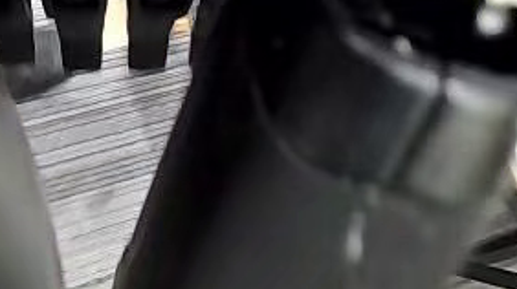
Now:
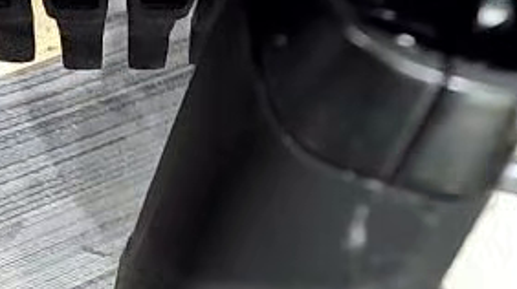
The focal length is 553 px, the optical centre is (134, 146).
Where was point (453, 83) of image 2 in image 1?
on the gripper
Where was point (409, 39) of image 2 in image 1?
on the gripper
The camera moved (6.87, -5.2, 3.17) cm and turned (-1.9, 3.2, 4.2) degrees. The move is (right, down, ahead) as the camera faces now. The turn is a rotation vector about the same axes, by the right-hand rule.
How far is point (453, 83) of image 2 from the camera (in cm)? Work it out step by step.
Same point in image 1: it moves with the camera, so can't triangulate
Depth ≈ 4.7 cm
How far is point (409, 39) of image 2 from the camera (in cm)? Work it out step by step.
Same point in image 1: it moves with the camera, so can't triangulate
Depth ≈ 4.9 cm
